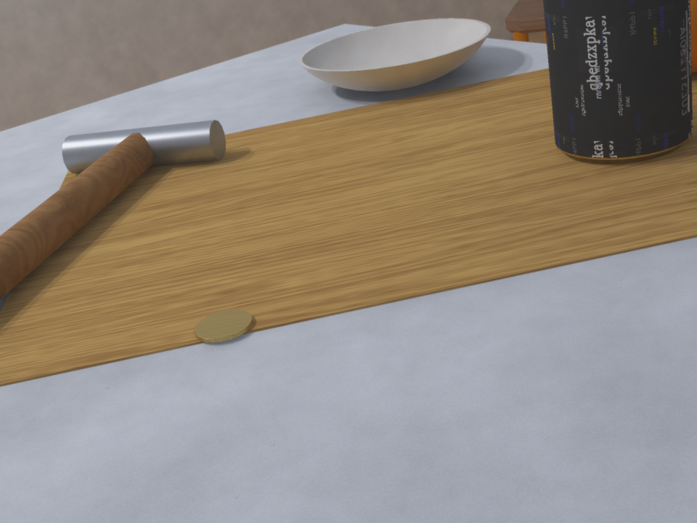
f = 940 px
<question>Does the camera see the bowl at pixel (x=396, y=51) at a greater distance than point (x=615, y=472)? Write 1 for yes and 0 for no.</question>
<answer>1</answer>
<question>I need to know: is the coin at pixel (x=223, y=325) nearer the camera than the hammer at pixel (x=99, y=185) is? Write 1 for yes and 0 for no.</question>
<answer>1</answer>
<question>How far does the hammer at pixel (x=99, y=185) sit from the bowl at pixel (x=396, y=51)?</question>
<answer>approx. 32.3 cm</answer>
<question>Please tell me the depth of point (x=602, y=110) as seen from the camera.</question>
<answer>approx. 48.7 cm</answer>
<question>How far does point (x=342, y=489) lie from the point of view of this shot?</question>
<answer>approx. 29.7 cm</answer>
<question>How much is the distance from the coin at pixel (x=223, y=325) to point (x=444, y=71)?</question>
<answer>approx. 35.7 cm</answer>
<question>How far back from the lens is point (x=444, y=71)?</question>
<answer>approx. 69.5 cm</answer>
